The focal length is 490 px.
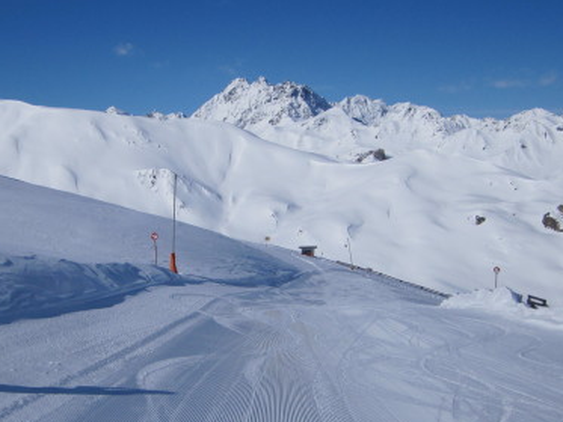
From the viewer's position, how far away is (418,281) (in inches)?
2525

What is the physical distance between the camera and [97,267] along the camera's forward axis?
1361 cm

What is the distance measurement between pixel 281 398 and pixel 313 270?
22.8 meters

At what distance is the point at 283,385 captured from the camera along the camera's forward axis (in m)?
6.34

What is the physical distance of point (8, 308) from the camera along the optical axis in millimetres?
8746

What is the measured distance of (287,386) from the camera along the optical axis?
630 centimetres

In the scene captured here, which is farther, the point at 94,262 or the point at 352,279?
the point at 352,279

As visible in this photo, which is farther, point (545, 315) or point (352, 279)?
point (352, 279)

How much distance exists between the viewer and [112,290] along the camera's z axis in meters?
12.7

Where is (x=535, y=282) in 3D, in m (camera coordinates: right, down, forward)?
(34.92, 10.40, 72.29)

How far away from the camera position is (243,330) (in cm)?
974

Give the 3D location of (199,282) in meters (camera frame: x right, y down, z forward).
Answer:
(-2.98, 2.63, 17.26)

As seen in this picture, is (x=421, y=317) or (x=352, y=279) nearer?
(x=421, y=317)

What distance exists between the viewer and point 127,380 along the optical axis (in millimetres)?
5836

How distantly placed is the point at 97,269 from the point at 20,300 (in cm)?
424

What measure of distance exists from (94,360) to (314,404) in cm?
319

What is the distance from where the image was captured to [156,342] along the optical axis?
7.92 m

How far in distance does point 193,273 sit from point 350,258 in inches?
2068

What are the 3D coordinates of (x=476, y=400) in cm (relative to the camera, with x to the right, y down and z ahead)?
(242, 240, 624)

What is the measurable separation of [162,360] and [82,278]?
20.9 feet

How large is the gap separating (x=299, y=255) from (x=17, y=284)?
28.9 m
